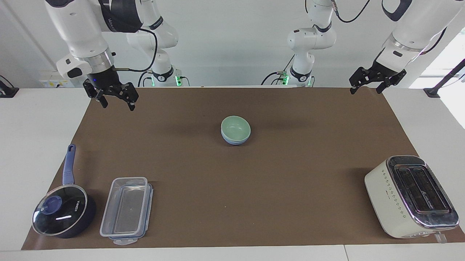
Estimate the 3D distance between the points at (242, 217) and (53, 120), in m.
1.017
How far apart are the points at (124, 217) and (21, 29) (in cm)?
163.6
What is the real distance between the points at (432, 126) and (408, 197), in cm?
64.6
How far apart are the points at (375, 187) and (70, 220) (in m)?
1.116
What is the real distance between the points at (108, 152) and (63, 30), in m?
0.630
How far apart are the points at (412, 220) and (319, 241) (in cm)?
29.2
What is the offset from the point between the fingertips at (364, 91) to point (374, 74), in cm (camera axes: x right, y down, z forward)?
-2.2, -3.7, -8.8
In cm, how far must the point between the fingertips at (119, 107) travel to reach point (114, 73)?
14.6
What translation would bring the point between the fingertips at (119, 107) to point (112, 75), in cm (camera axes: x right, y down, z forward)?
4.3, -7.5, -12.2
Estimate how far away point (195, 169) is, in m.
0.957
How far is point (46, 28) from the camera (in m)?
1.556
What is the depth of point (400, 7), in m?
0.530
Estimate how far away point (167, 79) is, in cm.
130.4
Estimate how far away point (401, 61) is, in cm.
54.6
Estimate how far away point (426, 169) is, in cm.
78.3
